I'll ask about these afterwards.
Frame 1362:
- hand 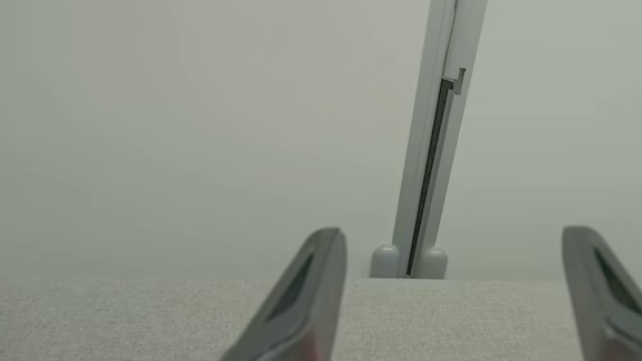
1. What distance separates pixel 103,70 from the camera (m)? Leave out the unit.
0.685
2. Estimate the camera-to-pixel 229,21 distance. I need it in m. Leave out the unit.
0.671
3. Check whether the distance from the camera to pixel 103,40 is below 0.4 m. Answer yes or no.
no
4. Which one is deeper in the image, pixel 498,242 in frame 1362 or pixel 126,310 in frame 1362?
pixel 498,242 in frame 1362
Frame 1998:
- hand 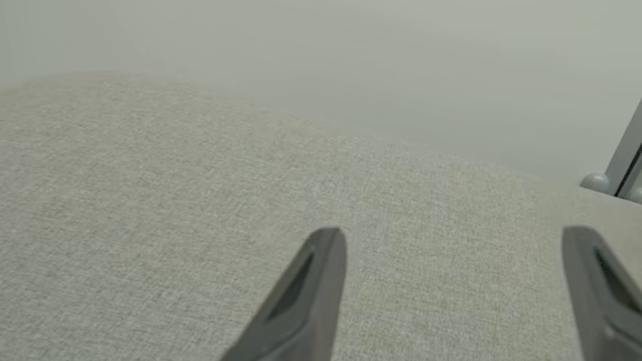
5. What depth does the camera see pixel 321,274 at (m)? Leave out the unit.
0.091
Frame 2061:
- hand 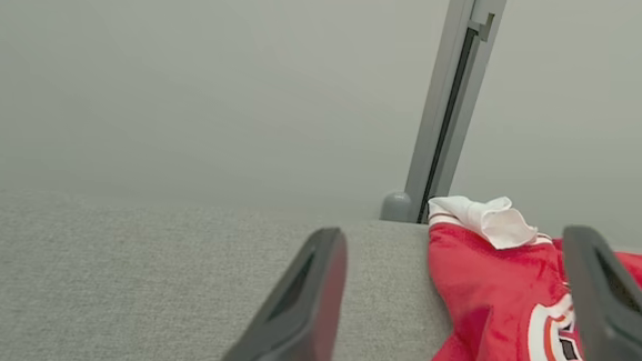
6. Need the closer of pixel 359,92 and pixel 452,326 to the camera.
pixel 452,326
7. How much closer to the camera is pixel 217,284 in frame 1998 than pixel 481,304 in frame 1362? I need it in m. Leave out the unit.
0.155
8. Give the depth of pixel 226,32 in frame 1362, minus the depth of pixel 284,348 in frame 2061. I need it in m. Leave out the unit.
0.597
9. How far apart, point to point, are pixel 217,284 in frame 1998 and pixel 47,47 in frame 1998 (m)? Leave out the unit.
0.746
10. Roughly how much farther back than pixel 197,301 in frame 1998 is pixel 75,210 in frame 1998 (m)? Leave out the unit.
0.053
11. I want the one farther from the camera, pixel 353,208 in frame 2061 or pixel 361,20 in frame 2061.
pixel 353,208 in frame 2061
